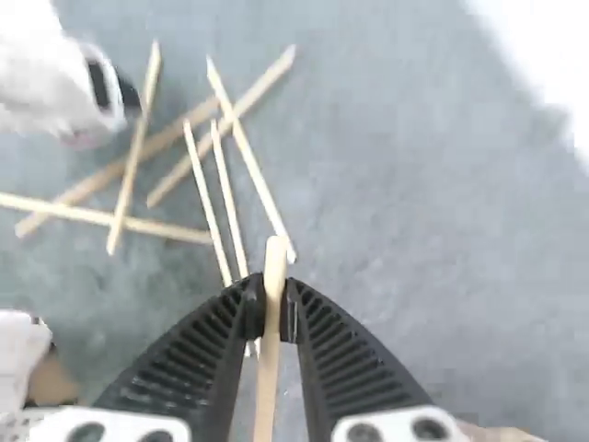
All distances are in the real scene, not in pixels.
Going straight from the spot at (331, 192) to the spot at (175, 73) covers 18.7 centimetres.
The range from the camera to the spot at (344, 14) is 44.9 centimetres.
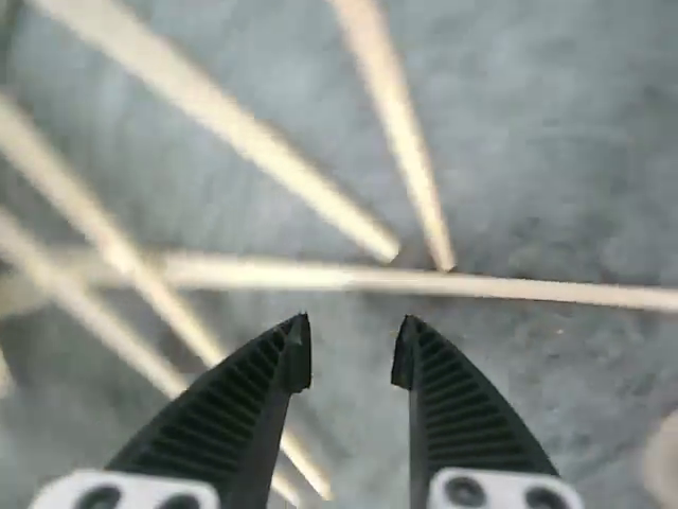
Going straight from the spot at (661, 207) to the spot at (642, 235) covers 1.0 centimetres.
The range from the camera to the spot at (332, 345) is 15.9 centimetres.
